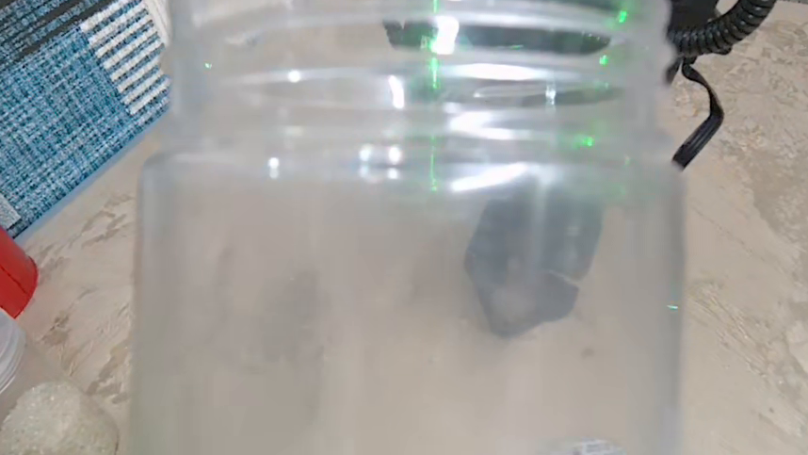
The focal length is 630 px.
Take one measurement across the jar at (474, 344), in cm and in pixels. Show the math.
Real size ≈ 5.9 cm
Edge pixels: (134, 344), (678, 344)
Apparent size = 678 − 134 = 544 px
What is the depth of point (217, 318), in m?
0.060
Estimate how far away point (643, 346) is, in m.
0.067
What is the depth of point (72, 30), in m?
0.605
